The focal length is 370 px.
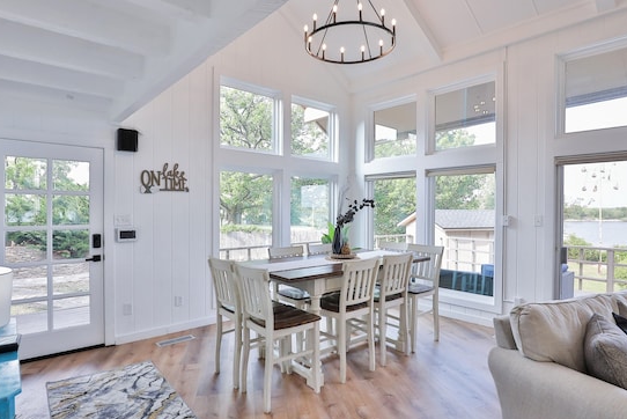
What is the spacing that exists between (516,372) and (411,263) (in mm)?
1725

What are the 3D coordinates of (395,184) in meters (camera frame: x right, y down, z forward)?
(1.17, -0.36, 5.27)

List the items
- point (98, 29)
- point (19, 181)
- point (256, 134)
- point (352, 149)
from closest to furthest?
point (98, 29) < point (19, 181) < point (256, 134) < point (352, 149)

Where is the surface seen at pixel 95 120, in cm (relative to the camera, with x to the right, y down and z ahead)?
(-206, -84, 352)

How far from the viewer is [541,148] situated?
12.4ft

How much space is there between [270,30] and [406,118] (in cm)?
214

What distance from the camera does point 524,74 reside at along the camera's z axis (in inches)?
154

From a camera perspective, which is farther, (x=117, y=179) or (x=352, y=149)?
(x=352, y=149)

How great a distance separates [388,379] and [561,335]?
1613 mm

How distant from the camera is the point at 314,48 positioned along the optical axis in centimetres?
518

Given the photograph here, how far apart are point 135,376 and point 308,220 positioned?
2.96 metres

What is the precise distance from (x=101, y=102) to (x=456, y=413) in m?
3.77

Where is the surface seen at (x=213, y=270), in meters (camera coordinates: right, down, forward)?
(-0.79, 0.48, 2.92)

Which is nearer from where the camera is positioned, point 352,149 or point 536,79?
point 536,79

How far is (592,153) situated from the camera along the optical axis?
11.4 ft

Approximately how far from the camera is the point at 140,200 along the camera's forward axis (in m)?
3.80

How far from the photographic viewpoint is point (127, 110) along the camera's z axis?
3092 mm

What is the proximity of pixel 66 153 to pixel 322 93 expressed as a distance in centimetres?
326

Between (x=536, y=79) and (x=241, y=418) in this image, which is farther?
(x=536, y=79)

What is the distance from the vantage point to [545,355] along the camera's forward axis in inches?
61.4

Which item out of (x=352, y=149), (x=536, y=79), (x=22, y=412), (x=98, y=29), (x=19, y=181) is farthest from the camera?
(x=352, y=149)

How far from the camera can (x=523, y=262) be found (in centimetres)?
391

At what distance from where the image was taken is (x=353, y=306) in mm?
3075
